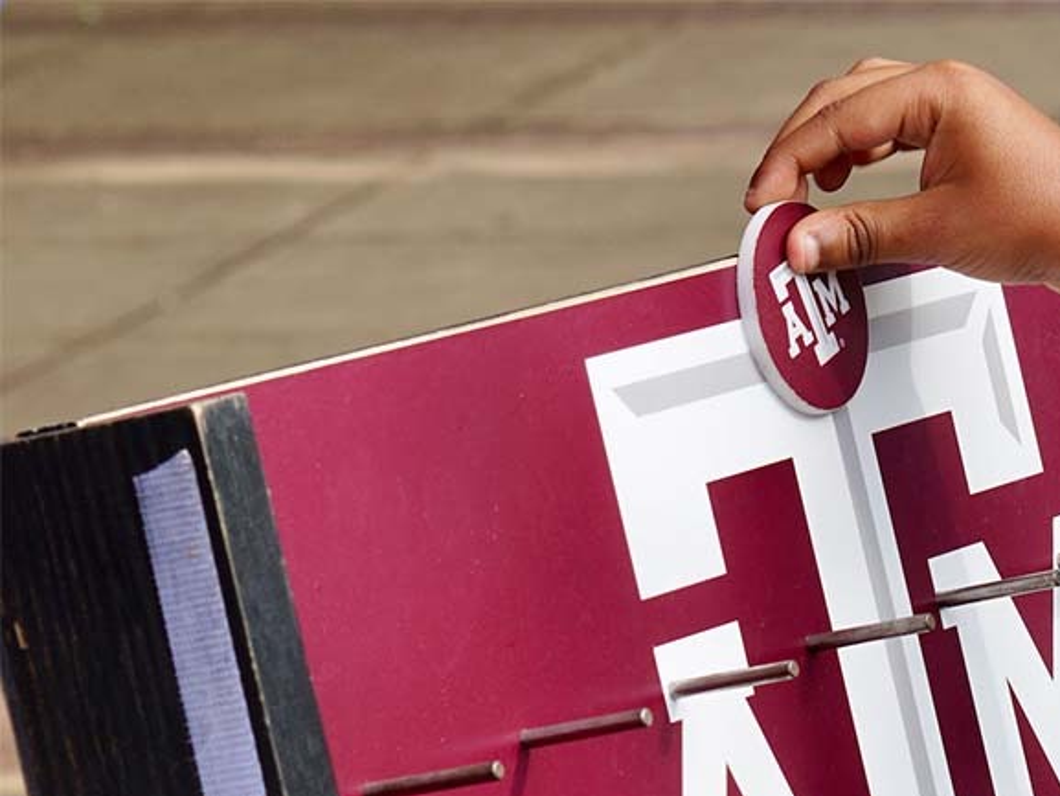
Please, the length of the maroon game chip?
Based on the photo, the length of the maroon game chip is estimated at 0.3 feet.
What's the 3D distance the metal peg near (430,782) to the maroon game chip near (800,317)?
The segment joining the metal peg near (430,782) and the maroon game chip near (800,317) has a length of 0.8 feet.
